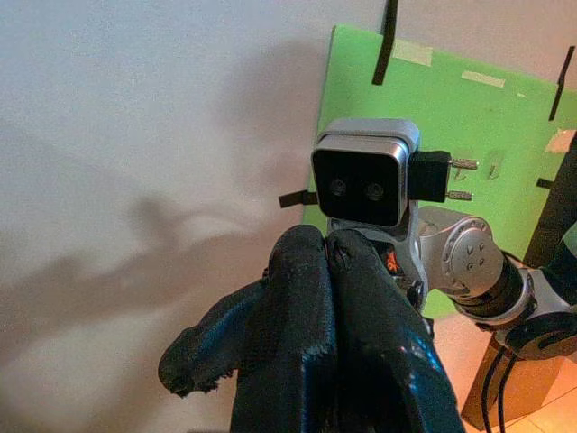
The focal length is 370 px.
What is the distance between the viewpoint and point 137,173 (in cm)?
37.2

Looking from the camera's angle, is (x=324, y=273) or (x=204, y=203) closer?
(x=324, y=273)

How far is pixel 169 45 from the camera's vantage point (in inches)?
13.56

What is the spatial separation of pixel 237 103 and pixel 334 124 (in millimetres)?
253

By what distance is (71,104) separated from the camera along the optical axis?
12.67 inches

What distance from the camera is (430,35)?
0.49m

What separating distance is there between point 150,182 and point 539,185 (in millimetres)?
776

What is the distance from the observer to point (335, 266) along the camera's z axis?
0.08m

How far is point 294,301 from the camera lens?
0.209ft

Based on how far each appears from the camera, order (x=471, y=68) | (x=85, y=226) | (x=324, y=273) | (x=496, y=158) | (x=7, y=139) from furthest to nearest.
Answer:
(x=496, y=158), (x=471, y=68), (x=85, y=226), (x=7, y=139), (x=324, y=273)

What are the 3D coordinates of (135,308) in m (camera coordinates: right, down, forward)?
(-0.184, 0.108, 0.427)

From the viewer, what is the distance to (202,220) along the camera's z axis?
0.43m

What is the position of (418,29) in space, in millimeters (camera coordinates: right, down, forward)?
(166, -247, 474)

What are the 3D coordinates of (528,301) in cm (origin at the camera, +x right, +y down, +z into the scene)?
(19.3, 6.9, 29.4)

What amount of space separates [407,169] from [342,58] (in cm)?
32.7

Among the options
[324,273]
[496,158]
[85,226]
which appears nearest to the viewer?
[324,273]

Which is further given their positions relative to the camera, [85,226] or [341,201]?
[85,226]

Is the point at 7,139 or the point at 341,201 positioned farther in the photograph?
the point at 7,139

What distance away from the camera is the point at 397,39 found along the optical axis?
1.519 ft

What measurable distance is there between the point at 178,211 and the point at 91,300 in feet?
0.44

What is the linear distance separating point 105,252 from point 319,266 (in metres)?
0.37

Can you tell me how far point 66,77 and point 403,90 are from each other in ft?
1.30

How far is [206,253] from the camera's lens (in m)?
0.45
